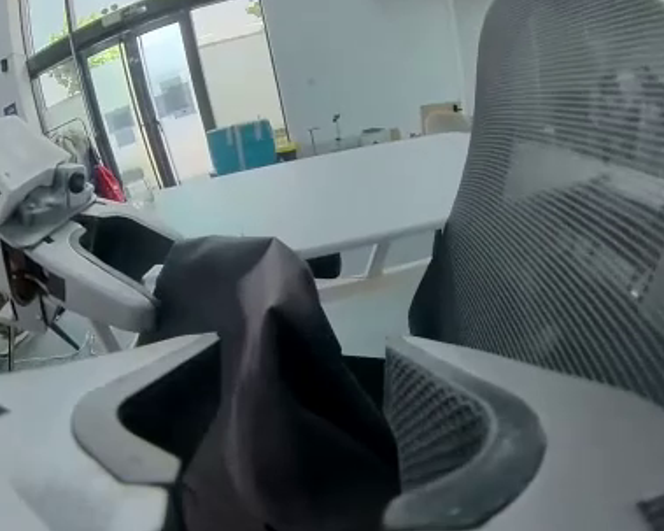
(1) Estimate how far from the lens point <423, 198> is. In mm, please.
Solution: I'd estimate 408 millimeters.
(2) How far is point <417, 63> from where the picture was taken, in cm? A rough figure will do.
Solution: 250 centimeters or so.
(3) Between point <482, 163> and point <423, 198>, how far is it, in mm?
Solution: The distance is about 165 millimeters.
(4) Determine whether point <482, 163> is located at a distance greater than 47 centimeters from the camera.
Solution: no
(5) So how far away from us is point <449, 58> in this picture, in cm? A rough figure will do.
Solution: Its depth is about 250 centimeters.
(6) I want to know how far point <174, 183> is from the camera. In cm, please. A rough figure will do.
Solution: Looks like 303 centimeters.
